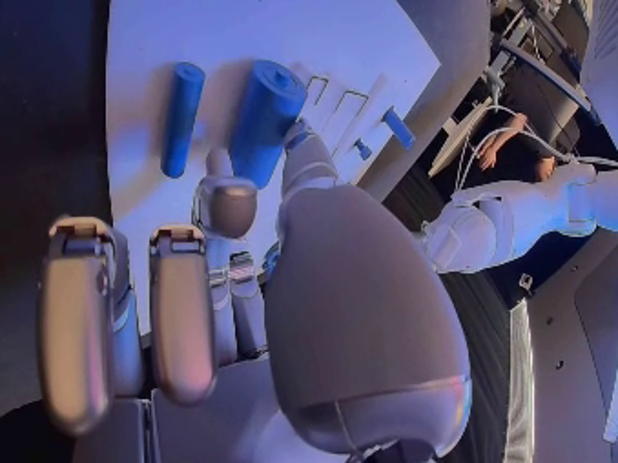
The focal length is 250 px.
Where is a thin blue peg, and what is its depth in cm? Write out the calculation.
Location: (183, 113)
Endpoints: (173, 177), (190, 64)
Apparent size = √((190 - 173)² + (177 - 64)²) = 114 px
True size ≈ 5.0 cm
Distance from the camera = focal length × true size / apparent size = 250 × 5.0 / 114 = 11.0 cm
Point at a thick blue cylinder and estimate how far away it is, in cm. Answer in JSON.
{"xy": [265, 123], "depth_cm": 13.0}
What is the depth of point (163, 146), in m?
0.119
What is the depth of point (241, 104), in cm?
13.8
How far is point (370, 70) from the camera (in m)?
0.199
